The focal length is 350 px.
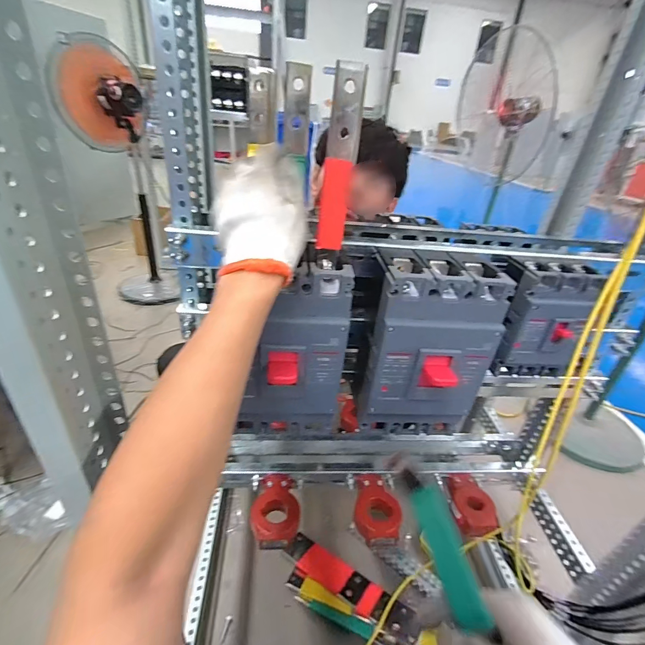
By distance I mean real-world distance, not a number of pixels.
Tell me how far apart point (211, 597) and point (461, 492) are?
63.5cm

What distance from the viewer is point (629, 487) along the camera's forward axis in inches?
50.15

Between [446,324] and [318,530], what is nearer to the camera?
[446,324]

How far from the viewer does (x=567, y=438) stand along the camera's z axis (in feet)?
4.48

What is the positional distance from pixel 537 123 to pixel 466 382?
82.12 inches

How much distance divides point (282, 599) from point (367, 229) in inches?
34.35

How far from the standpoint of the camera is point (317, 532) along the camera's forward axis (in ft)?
3.27

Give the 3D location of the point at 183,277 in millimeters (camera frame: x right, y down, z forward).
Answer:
(-197, -64, 503)

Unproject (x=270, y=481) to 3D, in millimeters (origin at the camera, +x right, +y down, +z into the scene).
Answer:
(-103, 311, 694)

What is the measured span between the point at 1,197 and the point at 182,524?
0.23 m

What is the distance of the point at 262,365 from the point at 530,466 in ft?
2.30

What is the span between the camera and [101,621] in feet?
0.63

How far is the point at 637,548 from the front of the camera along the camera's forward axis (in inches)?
23.08

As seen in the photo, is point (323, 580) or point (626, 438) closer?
point (323, 580)

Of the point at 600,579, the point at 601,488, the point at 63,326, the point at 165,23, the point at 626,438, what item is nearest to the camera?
the point at 63,326

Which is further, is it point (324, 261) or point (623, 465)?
point (623, 465)

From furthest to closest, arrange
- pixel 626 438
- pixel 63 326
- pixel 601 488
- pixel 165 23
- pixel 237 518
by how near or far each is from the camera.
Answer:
pixel 626 438 → pixel 601 488 → pixel 237 518 → pixel 165 23 → pixel 63 326

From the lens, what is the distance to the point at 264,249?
1.087ft

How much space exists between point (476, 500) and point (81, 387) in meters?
0.70

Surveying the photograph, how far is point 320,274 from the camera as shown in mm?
391

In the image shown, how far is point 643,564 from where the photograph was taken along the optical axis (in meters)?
0.58

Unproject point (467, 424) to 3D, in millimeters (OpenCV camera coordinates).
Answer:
(444, 312, 1084)

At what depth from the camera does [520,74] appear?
6.233ft
